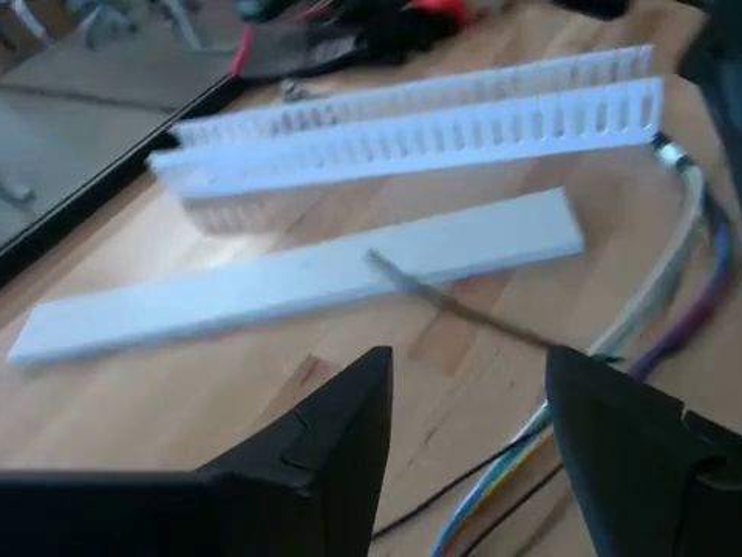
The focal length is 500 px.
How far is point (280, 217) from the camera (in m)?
0.40
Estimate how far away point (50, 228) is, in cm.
45.0
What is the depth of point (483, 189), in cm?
35.9
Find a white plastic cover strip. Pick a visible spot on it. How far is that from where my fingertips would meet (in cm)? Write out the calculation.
Where the fingertips would meet: at (467, 371), depth ≈ 11.0 cm
White plastic cover strip: at (512, 232), depth ≈ 31.3 cm
Forward = object depth - fingertip depth = 31.3 - 11.0 = 20.3 cm
Right of the fingertips ≈ 4.7 cm
Down from the fingertips ≈ -5.1 cm
Total distance = √(forward² + right² + down²) = √(20.3² + 4.7² + (-5.1)²) = 21.5 cm
